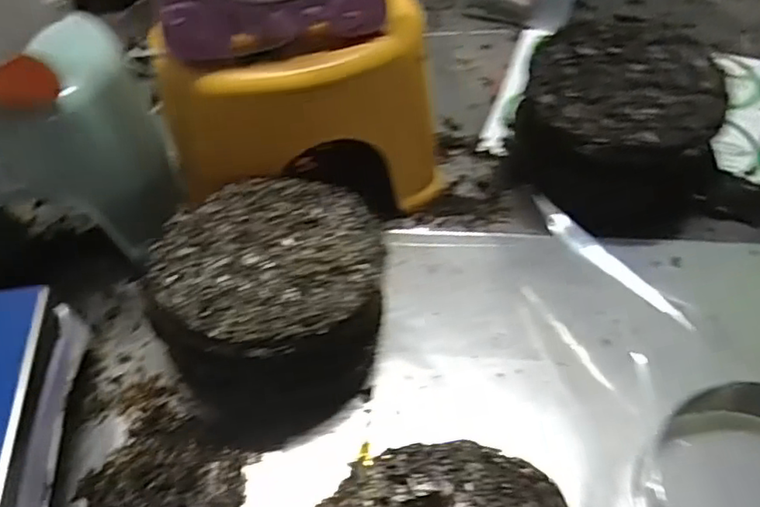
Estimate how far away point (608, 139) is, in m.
0.599
